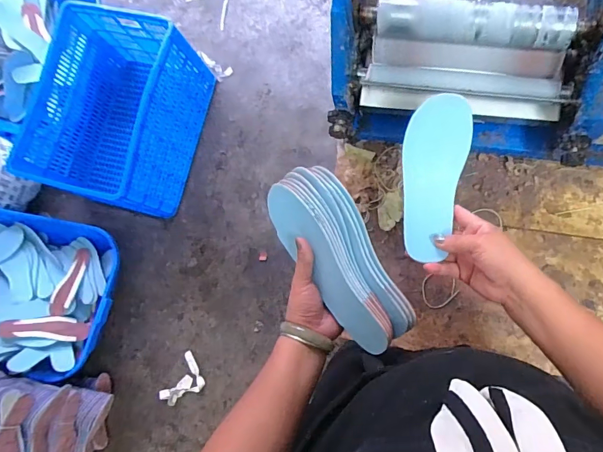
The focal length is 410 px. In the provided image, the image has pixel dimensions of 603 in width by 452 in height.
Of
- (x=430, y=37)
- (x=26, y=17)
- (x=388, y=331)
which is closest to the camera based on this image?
(x=388, y=331)

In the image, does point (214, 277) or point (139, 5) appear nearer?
point (214, 277)

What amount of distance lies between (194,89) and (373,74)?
3.472 ft

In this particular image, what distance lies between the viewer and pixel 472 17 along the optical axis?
1.750ft

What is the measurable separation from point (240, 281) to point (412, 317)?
107.6cm

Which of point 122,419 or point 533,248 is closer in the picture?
point 533,248

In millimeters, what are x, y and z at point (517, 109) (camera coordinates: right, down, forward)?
(329, -176, 596)

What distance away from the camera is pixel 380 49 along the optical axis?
24.47 inches

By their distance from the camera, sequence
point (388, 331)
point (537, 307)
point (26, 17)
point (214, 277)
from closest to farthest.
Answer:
point (537, 307)
point (388, 331)
point (214, 277)
point (26, 17)

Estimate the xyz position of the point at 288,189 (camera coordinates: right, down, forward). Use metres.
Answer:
(-0.012, -0.041, 0.480)

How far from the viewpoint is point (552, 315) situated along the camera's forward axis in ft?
1.224

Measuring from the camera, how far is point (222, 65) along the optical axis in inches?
65.06

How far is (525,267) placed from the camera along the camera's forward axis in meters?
0.399

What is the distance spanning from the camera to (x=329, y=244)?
1.516 feet

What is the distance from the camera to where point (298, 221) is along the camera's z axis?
0.486 metres

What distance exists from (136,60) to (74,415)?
4.227 ft

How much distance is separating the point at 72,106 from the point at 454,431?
1.709 m

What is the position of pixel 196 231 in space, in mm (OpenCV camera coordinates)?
(-368, 24, 1529)

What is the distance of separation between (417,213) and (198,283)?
1.144 metres

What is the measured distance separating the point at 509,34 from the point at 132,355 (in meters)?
1.489

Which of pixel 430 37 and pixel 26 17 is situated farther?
pixel 26 17

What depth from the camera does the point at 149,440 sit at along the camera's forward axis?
1407mm

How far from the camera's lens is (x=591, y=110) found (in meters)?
0.503
